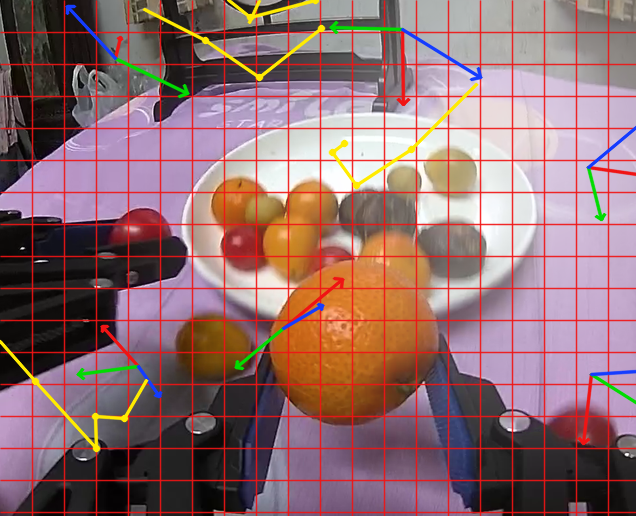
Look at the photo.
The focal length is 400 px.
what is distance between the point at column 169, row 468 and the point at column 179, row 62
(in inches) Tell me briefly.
Around 24.9 inches, point to point.

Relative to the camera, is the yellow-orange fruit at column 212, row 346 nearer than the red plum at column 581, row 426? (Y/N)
N.

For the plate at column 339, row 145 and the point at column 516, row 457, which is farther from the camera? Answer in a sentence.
The plate at column 339, row 145 is further.

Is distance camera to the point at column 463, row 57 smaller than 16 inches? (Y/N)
N.

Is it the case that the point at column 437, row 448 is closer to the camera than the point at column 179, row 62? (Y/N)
Y.

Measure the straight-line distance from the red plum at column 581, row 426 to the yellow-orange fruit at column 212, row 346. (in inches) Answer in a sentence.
My estimate is 7.1 inches.

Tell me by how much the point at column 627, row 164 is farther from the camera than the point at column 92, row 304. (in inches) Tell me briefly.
7.9 inches behind.

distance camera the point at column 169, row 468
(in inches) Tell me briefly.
Depth: 2.6 inches.

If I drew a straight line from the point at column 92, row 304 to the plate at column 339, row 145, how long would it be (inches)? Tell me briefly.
Estimated: 12.5 inches.

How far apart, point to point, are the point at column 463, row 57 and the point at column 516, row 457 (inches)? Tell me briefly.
Around 43.8 inches.

